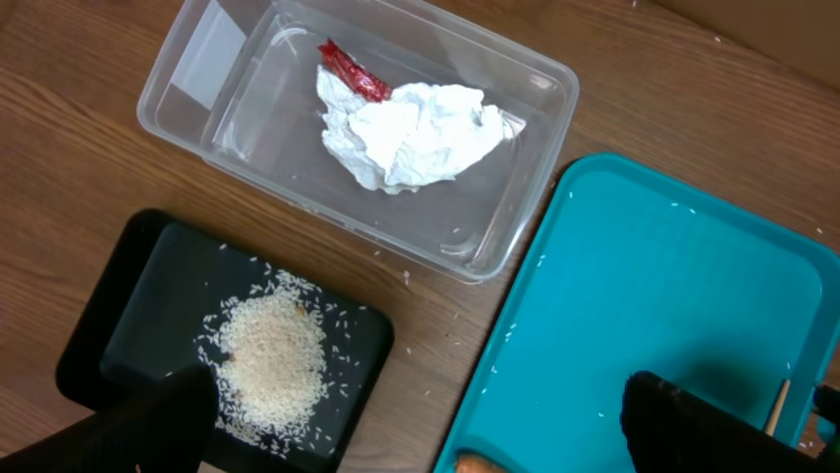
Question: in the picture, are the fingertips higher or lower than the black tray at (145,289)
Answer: lower

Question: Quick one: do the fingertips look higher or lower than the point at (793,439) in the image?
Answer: higher

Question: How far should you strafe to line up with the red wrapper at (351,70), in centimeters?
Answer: left 6.6 centimeters

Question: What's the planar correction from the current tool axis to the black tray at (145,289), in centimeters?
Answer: left 27.6 centimeters, down 16.0 centimeters

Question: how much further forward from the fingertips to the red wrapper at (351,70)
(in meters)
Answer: about 0.354 meters

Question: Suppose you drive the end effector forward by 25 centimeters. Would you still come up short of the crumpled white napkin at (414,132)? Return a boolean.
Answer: true

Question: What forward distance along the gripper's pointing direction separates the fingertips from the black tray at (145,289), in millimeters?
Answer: about 284 millimeters

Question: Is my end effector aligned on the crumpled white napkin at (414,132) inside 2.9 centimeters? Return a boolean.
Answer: true

